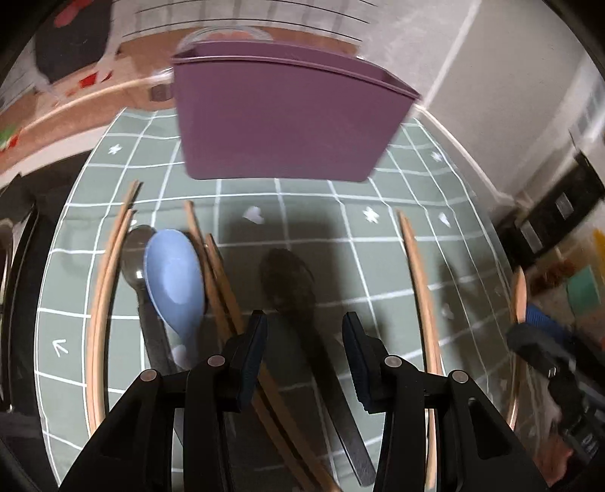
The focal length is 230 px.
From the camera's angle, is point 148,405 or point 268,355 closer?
point 148,405

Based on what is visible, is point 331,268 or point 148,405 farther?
point 331,268

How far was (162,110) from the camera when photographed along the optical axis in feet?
0.710

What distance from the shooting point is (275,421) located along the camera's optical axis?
4.04 inches

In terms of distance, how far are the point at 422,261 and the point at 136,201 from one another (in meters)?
0.246

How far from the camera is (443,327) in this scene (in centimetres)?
15.6

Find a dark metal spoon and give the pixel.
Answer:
[291,288]

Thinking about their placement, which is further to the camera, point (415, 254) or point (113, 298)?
point (415, 254)

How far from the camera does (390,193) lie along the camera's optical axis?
0.222 m

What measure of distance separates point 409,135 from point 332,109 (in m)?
0.207

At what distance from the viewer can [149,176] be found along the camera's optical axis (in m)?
0.167

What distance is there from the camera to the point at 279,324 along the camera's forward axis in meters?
0.133

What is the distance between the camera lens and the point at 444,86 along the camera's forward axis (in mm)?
241

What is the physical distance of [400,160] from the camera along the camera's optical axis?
0.258 m

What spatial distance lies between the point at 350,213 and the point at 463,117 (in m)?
0.251

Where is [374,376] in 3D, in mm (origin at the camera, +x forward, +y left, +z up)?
(71, -25, -42)

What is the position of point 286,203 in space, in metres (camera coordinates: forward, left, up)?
(0.180, 0.013, 0.042)

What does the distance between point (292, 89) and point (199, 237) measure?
117mm
